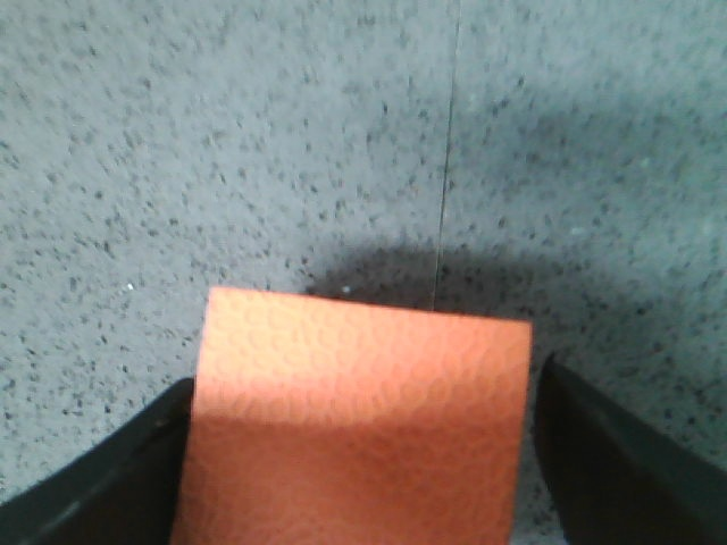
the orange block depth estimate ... 10 cm
